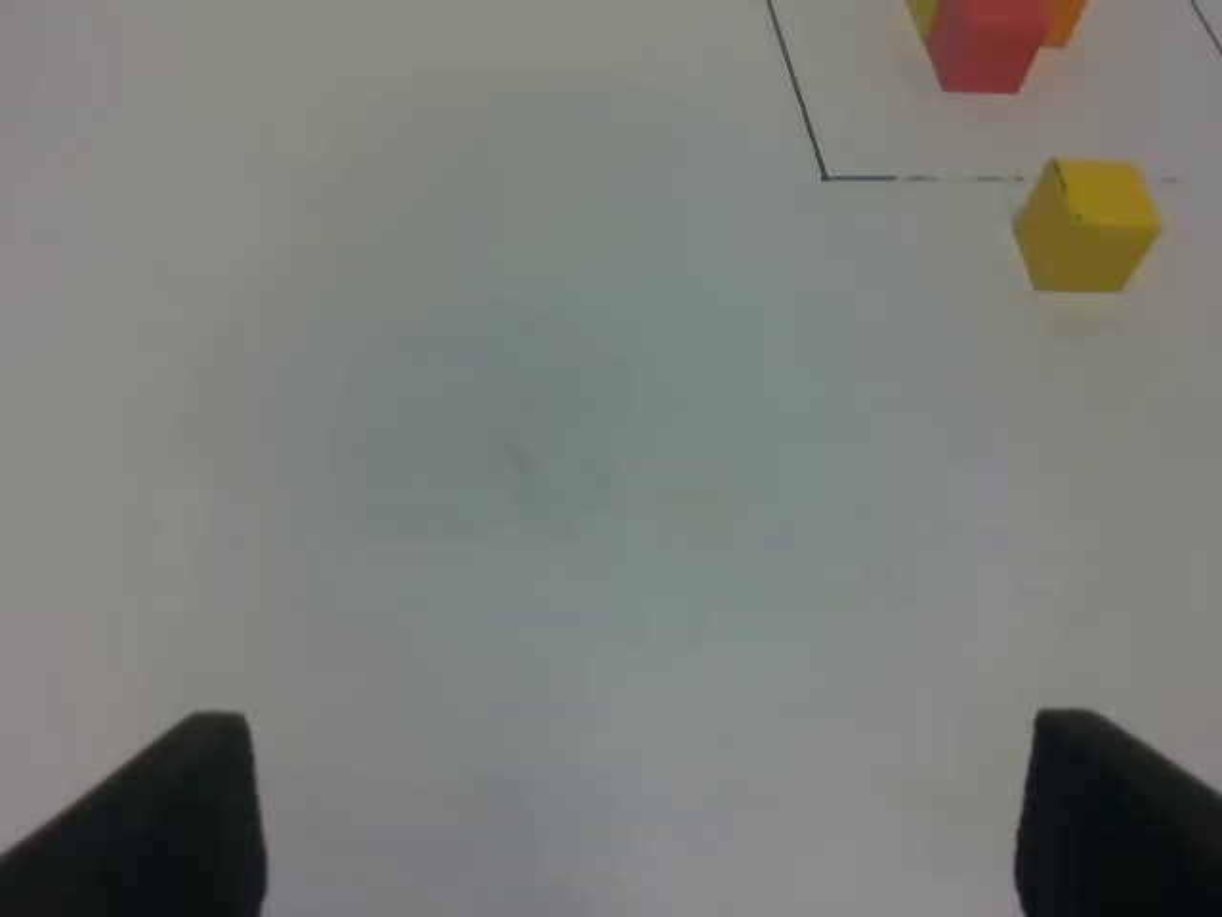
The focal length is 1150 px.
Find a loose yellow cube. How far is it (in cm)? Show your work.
Position in the image: (1085, 224)
Opposite edges: (1012, 225), (1159, 225)
Apparent size = 1159 - 1012 = 147 px
Actual size ≈ 6.1 cm
Depth = focal length · actual size / apparent size = 1150 · 6.1 / 147 = 47.7 cm
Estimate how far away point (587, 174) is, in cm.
50.9
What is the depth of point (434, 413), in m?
0.427
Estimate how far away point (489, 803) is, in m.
0.348
